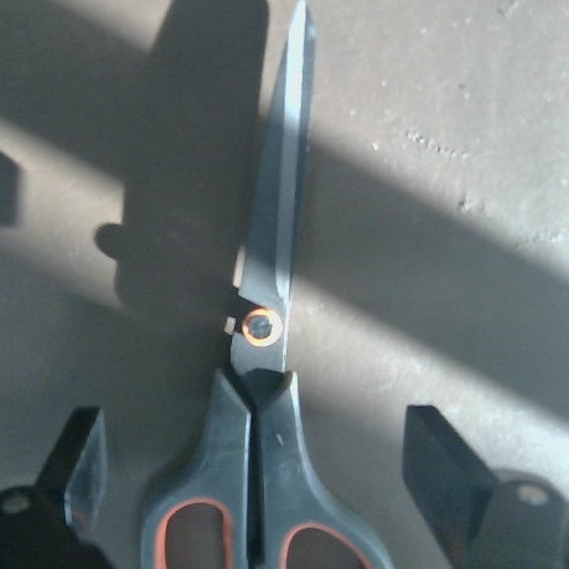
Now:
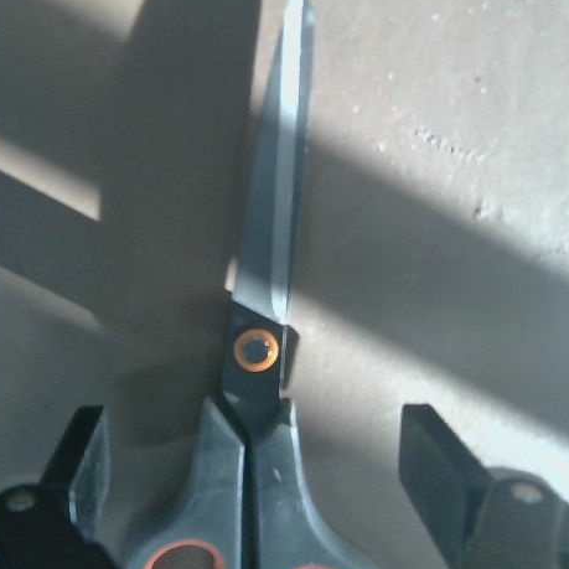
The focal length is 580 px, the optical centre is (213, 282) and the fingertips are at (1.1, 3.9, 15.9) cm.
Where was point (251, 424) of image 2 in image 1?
[257, 394]
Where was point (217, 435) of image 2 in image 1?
[226, 403]
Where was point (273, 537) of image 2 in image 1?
[276, 496]
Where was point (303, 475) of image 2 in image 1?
[303, 440]
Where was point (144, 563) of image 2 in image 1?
[160, 519]
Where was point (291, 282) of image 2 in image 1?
[294, 267]
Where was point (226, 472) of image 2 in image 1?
[234, 437]
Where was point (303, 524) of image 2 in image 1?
[303, 485]
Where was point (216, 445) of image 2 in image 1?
[225, 412]
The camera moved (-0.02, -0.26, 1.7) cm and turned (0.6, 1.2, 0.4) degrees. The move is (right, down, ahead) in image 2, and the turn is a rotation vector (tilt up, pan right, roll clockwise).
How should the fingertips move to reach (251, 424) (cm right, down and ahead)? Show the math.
Same point in image 1: (257, 394)
Lens distortion: small
Without the rotation = (257, 394) rotated by (-0.6, -1.2, -0.4) degrees = (246, 400)
Shift in y = 400 − 424 = -24 px
Pixels from centre = 400 − 282 = 118 px
Depth = (focal length × move down − pixels from centre × move ahead) / shift = (580 × (-0.26) − 118 × 1.7) / (-24) = (-150.8 − 200.6) / (-24) = -351.4 / (-24) = 14.6 cm
Right of the camera = (x − centre x) × depth / focal length = (251 − 213) × 14.6 / 580 = 1.0 cm
Down from the camera = (y − centre y) × depth / focal length = (424 − 282) × 14.6 / 580 = 3.6 cm
Offset = (right, down, depth) − fingertips = (1.0, 3.6, 14.6) − (1.1, 3.9, 15.9) = (-0.1, -0.3, -1.3) cm
Would closing now pinch that exact spot? yes
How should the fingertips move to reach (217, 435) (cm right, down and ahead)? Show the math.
Same point in image 1: (226, 403)
Lens distortion: small
Without the rotation = (226, 403) rotated by (-0.6, -1.2, -0.4) degrees = (215, 409)
Shift in y = 409 − 435 = -26 px
Pixels from centre = 409 − 282 = 127 px
Depth = (focal length × move down − pixels from centre × move ahead) / shift = (580 × (-0.26) − 127 × 1.7) / (-26) = (-150.8 − 215.9) / (-26) = -366.7 / (-26) = 14.1 cm
Right of the camera = (x − centre x) × depth / focal length = (217 − 213) × 14.1 / 580 = 0.1 cm
Down from the camera = (y − centre y) × depth / focal length = (435 − 282) × 14.1 / 580 = 3.7 cm
Offset = (right, down, depth) − fingertips = (0.1, 3.7, 14.1) − (1.1, 3.9, 15.9) = (-1.0, -0.2, -1.8) cm
Would closing now pinch that exact spot? yes
